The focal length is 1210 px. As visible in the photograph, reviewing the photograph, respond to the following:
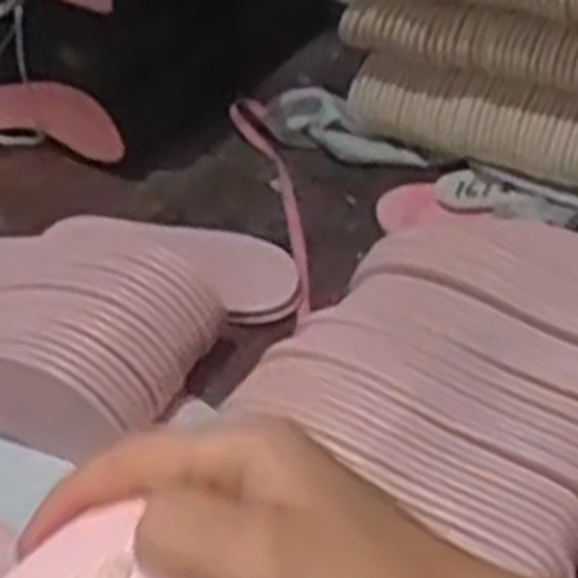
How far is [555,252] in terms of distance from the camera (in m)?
0.845

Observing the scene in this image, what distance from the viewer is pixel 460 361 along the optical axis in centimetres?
72.2

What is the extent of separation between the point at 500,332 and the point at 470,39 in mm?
305

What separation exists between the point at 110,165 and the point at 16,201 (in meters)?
0.090

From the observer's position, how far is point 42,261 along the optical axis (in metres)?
0.886

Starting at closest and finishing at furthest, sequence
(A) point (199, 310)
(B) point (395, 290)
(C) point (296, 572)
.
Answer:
(C) point (296, 572) → (B) point (395, 290) → (A) point (199, 310)

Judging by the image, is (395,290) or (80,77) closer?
(395,290)

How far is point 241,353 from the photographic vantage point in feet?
2.913

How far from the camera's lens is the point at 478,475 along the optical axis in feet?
2.205

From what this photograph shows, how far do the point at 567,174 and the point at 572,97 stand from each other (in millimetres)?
72

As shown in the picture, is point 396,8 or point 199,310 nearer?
point 199,310

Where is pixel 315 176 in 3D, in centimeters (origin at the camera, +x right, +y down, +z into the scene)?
(2.3, -9.8, 104.4)

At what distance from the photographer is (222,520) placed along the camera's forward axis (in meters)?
0.338

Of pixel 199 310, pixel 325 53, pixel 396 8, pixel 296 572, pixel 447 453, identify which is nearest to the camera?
pixel 296 572

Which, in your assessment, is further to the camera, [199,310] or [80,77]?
[80,77]

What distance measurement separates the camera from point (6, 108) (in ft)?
3.710

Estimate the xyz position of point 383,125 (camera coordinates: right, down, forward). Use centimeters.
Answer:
(8.2, -14.3, 105.2)

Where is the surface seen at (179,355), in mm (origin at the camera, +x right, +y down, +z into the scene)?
(-74, 45, 825)

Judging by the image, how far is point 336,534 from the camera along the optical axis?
0.341m

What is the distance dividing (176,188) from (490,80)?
11.59 inches

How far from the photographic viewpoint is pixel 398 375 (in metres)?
0.714

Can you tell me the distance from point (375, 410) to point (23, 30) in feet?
1.774

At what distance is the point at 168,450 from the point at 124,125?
2.411 ft
